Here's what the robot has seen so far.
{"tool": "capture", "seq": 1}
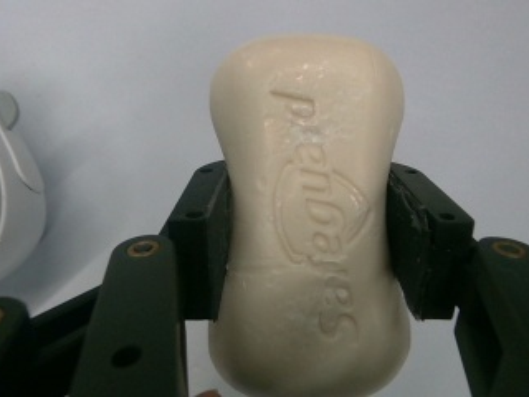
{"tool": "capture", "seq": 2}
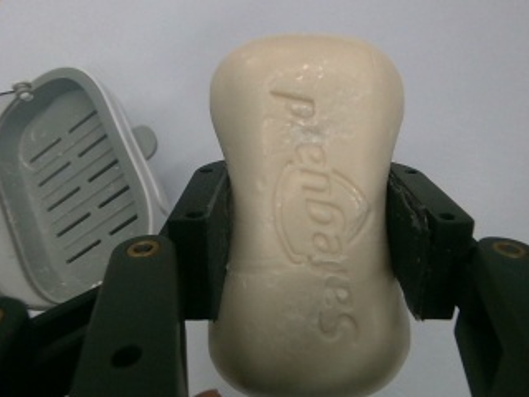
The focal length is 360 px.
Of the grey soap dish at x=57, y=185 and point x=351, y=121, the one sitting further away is the grey soap dish at x=57, y=185.
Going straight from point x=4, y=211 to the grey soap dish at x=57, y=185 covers 2.7 centimeters.
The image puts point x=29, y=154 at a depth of 20.8 centimeters.
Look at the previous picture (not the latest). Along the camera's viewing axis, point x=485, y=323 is 6.2 centimeters out.
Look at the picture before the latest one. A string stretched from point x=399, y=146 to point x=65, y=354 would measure 19.2 centimeters.
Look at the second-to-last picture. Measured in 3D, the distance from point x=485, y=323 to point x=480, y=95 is 19.7 centimeters.
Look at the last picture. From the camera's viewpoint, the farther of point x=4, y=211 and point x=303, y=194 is point x=4, y=211.
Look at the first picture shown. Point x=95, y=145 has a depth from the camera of 21.2 centimeters.
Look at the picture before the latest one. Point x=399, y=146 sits 20.6 centimeters from the camera.
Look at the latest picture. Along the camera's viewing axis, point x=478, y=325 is 6.3 centimeters out.
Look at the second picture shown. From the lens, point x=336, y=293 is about 7.3 centimeters away.
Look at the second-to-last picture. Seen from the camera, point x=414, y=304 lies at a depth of 7.2 centimeters.
